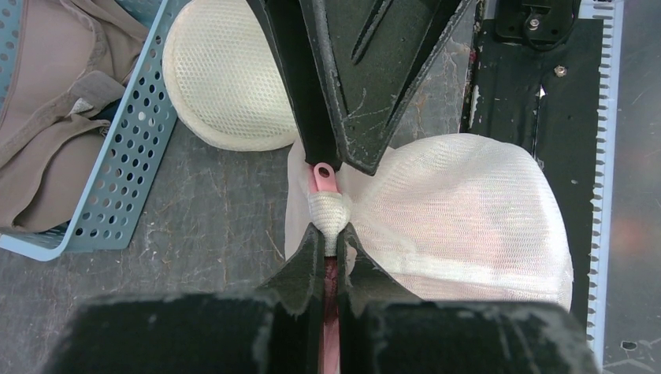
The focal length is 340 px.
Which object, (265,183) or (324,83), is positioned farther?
(265,183)

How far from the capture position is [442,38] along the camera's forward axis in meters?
0.112

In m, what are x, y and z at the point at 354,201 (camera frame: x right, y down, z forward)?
(0.012, 0.007, 0.162)

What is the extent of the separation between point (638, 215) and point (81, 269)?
547 millimetres

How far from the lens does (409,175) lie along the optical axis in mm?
171

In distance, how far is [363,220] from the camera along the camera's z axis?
16.1 cm

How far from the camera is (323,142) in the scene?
5.62 inches

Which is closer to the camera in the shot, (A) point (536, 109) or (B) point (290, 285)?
(B) point (290, 285)

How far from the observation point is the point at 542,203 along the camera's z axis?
0.535ft

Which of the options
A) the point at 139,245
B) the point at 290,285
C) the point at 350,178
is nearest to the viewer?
the point at 290,285

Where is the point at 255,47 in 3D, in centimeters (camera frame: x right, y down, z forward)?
(-6.9, -12.9, 31.6)

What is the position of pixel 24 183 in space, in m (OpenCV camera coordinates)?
(-0.284, -0.004, 0.320)

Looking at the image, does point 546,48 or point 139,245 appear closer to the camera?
point 546,48

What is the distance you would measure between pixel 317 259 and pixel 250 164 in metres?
0.279

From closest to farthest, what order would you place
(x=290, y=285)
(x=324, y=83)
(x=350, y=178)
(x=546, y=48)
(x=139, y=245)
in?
(x=290, y=285), (x=324, y=83), (x=350, y=178), (x=546, y=48), (x=139, y=245)

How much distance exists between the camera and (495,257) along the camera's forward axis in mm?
159

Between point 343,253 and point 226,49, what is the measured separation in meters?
0.279

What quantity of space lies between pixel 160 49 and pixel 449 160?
30.3 centimetres

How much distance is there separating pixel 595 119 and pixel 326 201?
313 millimetres

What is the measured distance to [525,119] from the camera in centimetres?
32.2

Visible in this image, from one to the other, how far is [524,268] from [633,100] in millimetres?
272

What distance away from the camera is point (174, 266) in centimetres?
35.3

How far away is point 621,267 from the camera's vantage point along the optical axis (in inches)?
11.05
